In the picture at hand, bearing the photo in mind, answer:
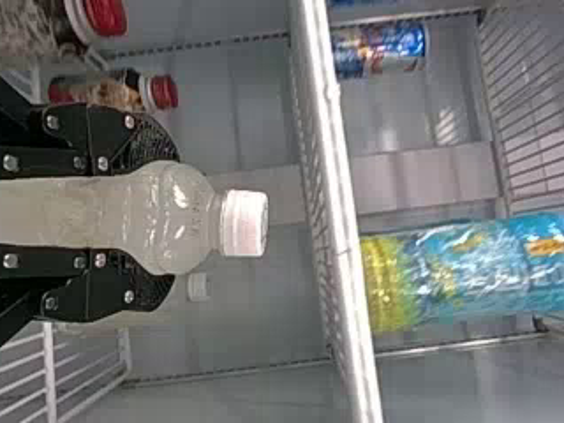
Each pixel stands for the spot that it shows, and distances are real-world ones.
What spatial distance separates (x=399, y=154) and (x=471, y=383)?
306 millimetres

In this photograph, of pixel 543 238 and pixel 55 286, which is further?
pixel 543 238

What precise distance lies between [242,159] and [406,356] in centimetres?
35.5

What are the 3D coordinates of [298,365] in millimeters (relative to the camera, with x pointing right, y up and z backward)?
(22, -199, -494)

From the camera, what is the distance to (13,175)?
11.2cm

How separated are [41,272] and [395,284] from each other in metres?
0.18

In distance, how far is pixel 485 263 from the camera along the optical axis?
0.768ft

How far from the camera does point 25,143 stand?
12.4 centimetres

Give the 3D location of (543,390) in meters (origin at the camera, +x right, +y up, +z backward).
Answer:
(0.230, -0.157, -0.325)

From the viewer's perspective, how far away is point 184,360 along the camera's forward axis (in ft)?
1.78

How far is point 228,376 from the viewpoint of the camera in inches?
19.54

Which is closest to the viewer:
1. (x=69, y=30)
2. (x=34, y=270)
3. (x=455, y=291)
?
(x=34, y=270)

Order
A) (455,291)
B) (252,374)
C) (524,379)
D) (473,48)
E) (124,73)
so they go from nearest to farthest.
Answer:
(455,291) < (524,379) < (124,73) < (252,374) < (473,48)

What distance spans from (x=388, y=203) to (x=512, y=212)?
171 millimetres

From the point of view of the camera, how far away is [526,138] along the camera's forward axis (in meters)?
0.51

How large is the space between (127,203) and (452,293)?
0.19 metres

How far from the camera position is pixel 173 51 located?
0.58 meters

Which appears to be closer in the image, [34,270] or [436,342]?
[34,270]

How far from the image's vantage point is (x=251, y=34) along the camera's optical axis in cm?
55.0

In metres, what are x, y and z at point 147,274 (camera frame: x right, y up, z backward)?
(-0.054, -0.025, -0.155)

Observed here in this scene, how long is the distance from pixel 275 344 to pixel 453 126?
0.41 metres

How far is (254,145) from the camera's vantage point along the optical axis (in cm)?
57.9

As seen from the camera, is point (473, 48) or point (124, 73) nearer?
point (124, 73)
